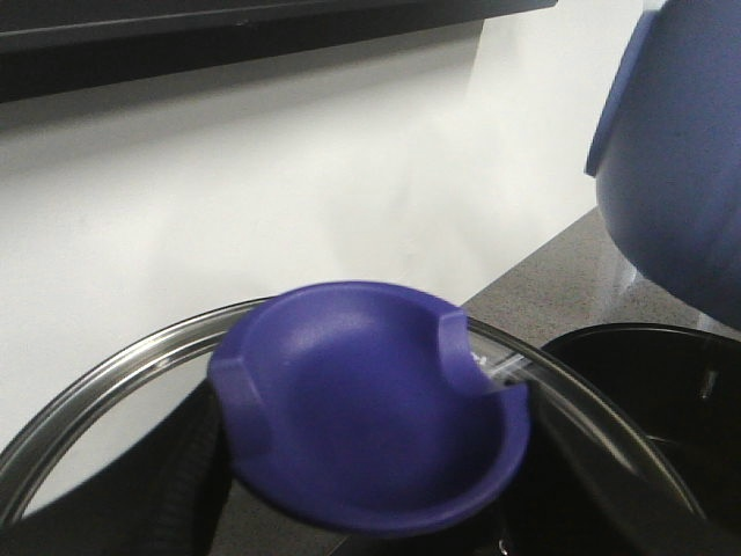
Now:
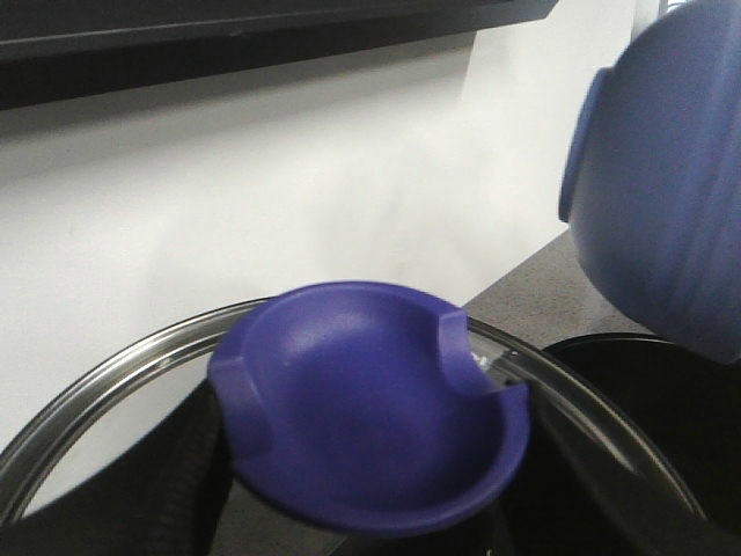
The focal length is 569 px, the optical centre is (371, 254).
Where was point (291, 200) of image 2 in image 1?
[298, 192]
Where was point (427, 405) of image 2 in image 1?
moved
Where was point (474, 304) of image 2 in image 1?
[483, 295]
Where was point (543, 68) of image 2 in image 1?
[552, 57]
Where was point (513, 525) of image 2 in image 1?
on the gripper
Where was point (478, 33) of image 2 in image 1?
[485, 21]
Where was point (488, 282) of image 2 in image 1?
[497, 273]
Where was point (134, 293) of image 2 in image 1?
[143, 286]
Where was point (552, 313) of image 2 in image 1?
[563, 304]
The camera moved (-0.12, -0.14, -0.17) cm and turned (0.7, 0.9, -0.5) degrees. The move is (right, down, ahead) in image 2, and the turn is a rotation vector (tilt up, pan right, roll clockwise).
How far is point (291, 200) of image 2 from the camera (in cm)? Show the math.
In image 1: (298, 192)
Lens distortion: small
Without the rotation = (298, 192) rotated by (-0.7, -0.9, 0.5) degrees = (290, 198)
Disparity in y = 198 - 200 = -2 px, too small to triangulate
Estimated depth ≈ 39.2 cm
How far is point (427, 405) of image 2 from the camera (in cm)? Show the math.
In image 1: it moved, so can't triangulate
Estimated depth ≈ 10.5 cm
